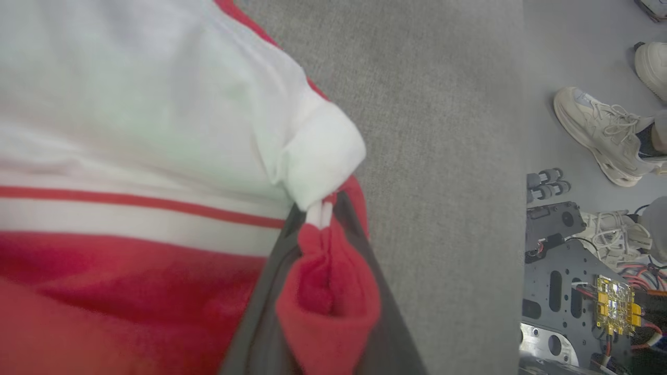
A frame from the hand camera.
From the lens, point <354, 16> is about 5.8 inches away.
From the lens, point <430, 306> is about 4.5 inches away.
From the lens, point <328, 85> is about 5.1 inches away.
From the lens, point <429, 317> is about 4.5 inches away.
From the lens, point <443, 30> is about 6.7 inches away.
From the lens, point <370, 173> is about 4.8 inches away.
